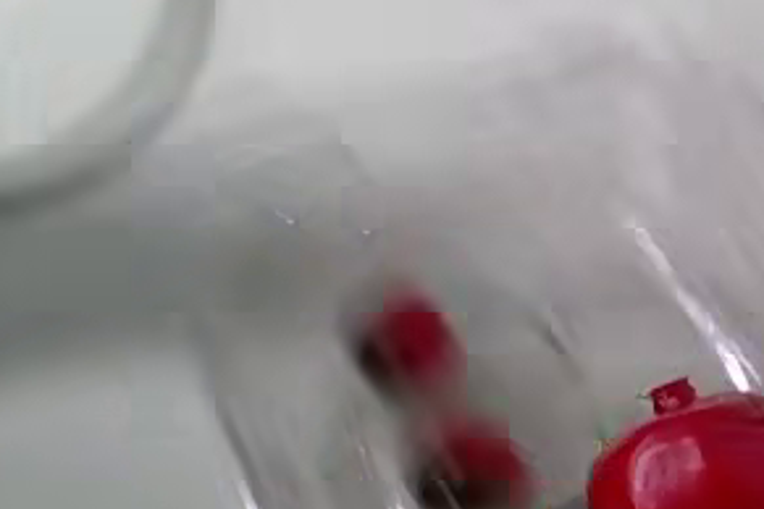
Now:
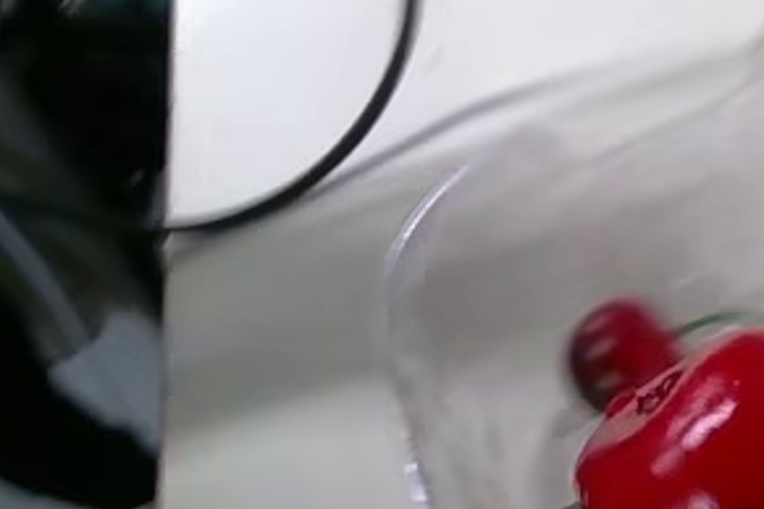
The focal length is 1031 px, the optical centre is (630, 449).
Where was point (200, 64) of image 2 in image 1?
[2, 51]
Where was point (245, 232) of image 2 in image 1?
[42, 211]
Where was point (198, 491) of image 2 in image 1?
out of view
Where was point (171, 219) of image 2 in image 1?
out of view
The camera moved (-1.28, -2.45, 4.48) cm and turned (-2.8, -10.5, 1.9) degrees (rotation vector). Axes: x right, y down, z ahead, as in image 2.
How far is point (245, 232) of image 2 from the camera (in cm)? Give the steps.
Match in image 1: (42, 211)
Lens distortion: small
With the camera's turn undone = (42, 211) rotated by (2.8, 10.5, -1.9) degrees = (258, 194)
Shift in y = 194 - 232 = -38 px
Pixels from centre = 194 - 449 = -255 px
Depth = (focal length * move down - pixels from centre * move ahead) / shift = (1031 * (-2.45) - (-255) * 4.48) / (-38) = (-2525.95 - (-1142.4)) / (-38) = -1383.55 / (-38) = 36.4 cm
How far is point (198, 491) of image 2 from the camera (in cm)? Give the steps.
Match in image 1: out of view, so can't triangulate
Depth by eye ~ 31.3 cm
